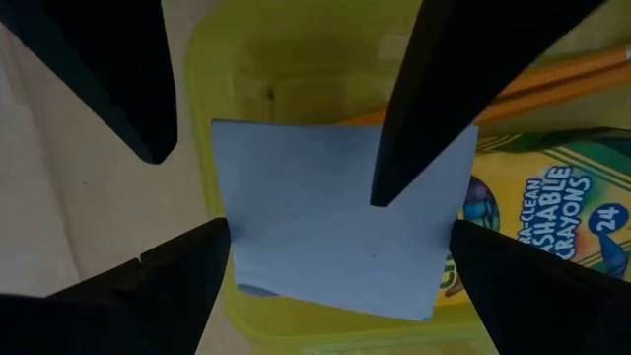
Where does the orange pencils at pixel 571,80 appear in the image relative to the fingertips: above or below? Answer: above
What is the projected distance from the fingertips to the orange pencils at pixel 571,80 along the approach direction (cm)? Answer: around 5.3 centimetres
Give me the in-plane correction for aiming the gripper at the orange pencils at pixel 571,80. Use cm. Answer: 10.4 centimetres right; 4.9 centimetres up
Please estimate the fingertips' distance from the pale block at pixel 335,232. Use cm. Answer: around 0.5 centimetres
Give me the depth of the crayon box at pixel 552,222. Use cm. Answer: around 14.5 centimetres
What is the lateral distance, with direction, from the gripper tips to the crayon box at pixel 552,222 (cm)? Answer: 9.8 centimetres right
